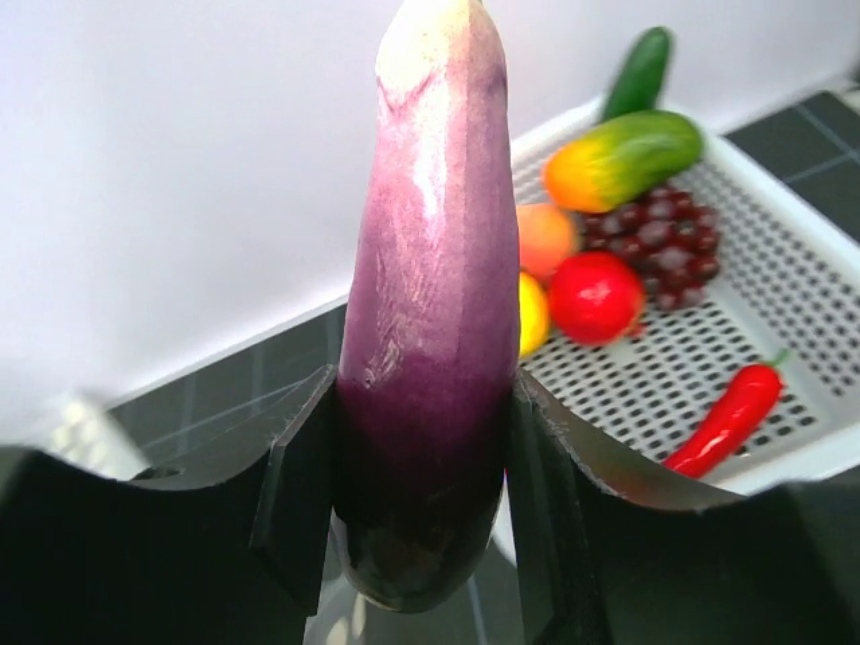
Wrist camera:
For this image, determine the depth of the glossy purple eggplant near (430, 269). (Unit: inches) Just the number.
4.2
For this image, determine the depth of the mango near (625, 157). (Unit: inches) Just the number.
15.5
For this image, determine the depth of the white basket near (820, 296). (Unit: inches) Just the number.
12.5
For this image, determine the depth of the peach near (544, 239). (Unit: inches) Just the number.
17.4
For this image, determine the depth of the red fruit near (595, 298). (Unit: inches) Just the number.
15.7
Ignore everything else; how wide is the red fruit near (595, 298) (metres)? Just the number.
0.073
